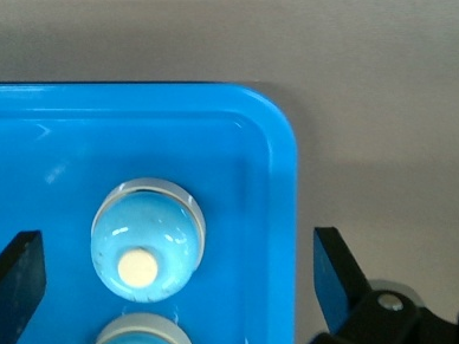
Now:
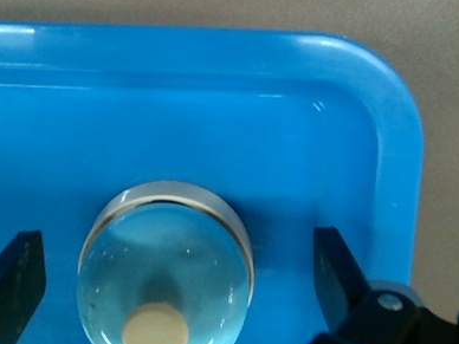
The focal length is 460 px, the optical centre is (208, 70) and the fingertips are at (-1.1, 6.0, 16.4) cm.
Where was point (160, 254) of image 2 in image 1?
[141, 223]
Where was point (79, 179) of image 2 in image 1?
[91, 177]
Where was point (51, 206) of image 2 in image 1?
[72, 195]
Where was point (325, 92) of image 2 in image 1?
[237, 118]
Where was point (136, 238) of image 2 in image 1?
[126, 214]
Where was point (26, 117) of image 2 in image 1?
[50, 139]
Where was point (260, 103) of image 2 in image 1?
[200, 125]
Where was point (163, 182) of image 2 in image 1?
[144, 178]
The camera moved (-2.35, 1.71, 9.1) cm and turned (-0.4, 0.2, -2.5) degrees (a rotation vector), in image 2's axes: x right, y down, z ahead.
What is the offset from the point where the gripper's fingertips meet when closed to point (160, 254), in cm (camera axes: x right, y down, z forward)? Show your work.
Match in image 1: (141, 223)
Lens distortion: small
With the camera's turn undone = (141, 223) rotated by (0.4, -0.2, 2.5) degrees = (133, 216)
Shift in y = 216 − 254 = -38 px
Pixels from centre = 216 − 70 = 146 px
Depth = (focal length × move down − pixels from centre × move ahead) / shift = (460 × 1.71 − 146 × 9.1) / (-38) = (786.6 − 1328.6) / (-38) = -542 / (-38) = 14.3 cm
Right of the camera = (x − centre x) × depth / focal length = (160 − 208) × 14.3 / 460 = -1.5 cm
Down from the camera = (y − centre y) × depth / focal length = (254 − 70) × 14.3 / 460 = 5.7 cm
From the fingertips = (right, down, depth) − fingertips = (-1.5, 5.7, 14.3) − (-1.1, 6.0, 16.4) = (-0.4, -0.3, -2.1) cm
Is that point where the fingertips would close? yes
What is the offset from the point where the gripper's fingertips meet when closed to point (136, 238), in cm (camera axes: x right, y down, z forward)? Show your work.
Match in image 1: (126, 214)
Lens distortion: small
With the camera's turn undone = (126, 214) rotated by (0.4, -0.2, 2.5) degrees = (118, 207)
Shift in y = 207 − 238 = -31 px
Pixels from centre = 207 − 70 = 137 px
Depth = (focal length × move down − pixels from centre × move ahead) / shift = (460 × 1.71 − 137 × 9.1) / (-31) = (786.6 − 1246.7) / (-31) = -460.1 / (-31) = 14.8 cm
Right of the camera = (x − centre x) × depth / focal length = (136 − 208) × 14.8 / 460 = -2.3 cm
Down from the camera = (y − centre y) × depth / focal length = (238 − 70) × 14.8 / 460 = 5.4 cm
From the fingertips = (right, down, depth) − fingertips = (-2.3, 5.4, 14.8) − (-1.1, 6.0, 16.4) = (-1.2, -0.6, -1.6) cm
Is that point where the fingertips would close? yes
